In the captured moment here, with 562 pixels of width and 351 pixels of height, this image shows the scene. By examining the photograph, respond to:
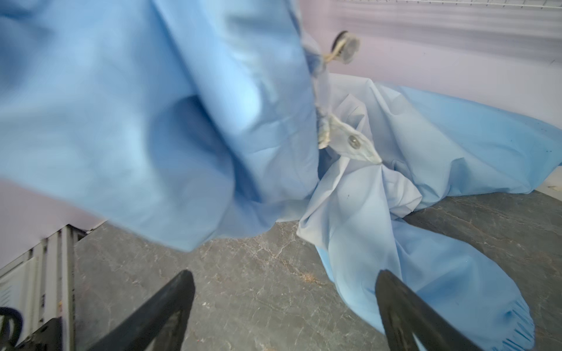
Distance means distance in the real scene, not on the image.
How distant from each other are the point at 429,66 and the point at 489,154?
18.7 centimetres

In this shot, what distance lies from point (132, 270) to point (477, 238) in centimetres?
59.9

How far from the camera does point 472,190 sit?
30.2cm

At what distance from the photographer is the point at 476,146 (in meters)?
0.29

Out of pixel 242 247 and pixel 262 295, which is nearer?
pixel 262 295

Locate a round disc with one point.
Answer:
(346, 46)

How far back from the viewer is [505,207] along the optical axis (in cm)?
31.7

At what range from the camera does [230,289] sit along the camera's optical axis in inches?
12.76

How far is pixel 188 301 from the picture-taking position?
0.314ft

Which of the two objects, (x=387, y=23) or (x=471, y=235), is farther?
(x=387, y=23)

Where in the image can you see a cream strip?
(322, 122)

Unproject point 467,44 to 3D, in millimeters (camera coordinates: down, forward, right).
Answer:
(-192, 320, 301)

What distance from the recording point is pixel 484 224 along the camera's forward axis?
12.13 inches

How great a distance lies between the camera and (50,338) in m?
0.32

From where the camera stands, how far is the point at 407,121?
301mm

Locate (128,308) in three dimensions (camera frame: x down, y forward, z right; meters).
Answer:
(0.223, 0.338, -0.266)

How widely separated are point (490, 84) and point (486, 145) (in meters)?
0.11

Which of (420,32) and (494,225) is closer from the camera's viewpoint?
(494,225)

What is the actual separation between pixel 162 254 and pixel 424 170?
1.601ft
